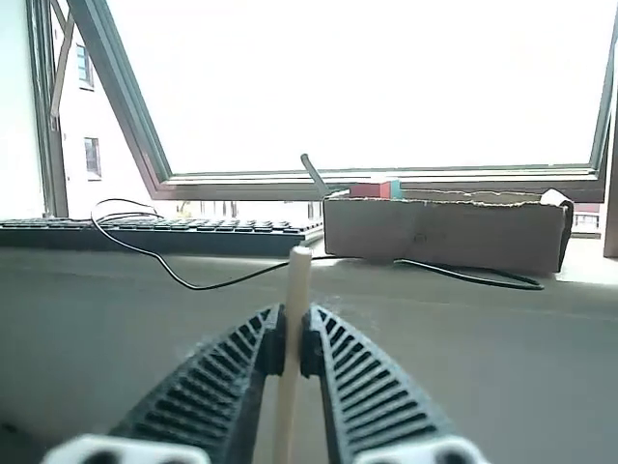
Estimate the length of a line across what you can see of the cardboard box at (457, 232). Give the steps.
Actual span ≈ 18.5 cm
Opposite edges: (325, 232), (570, 232)
Span in the image = 570 - 325 = 245 px
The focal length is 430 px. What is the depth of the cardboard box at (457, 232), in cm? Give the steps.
Depth = focal length · actual span / span in the image = 430 · 18.5 / 245 = 32.5 cm
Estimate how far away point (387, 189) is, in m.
0.418
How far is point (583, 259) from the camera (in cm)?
36.8
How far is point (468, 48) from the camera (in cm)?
63.1
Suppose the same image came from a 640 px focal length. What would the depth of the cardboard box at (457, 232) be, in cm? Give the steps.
Depth = focal length · actual span / span in the image = 640 · 18.5 / 245 = 48.3 cm
